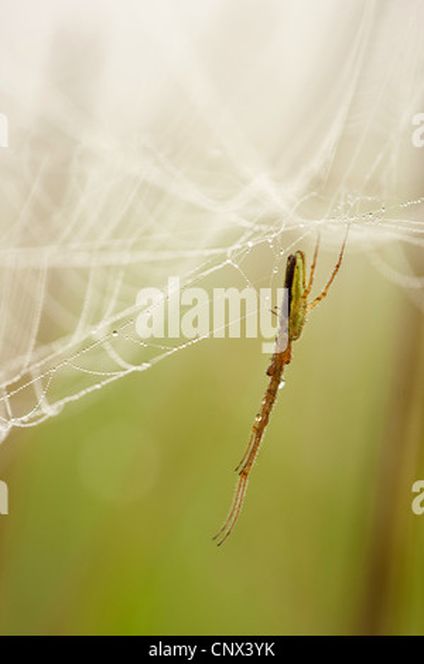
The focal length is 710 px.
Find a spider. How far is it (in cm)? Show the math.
Position in the image: (279, 368)
Opposite edges: (219, 546), (318, 235)
Span in the image = √((318 − 219)² + (546 − 235)²) = 326 px
Real span ≈ 2.4 cm
Depth = focal length × real span / span in the image = 710 × 2.4 / 326 = 5.2 cm
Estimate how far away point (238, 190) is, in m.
0.07
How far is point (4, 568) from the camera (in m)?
0.07
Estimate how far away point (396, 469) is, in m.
0.07
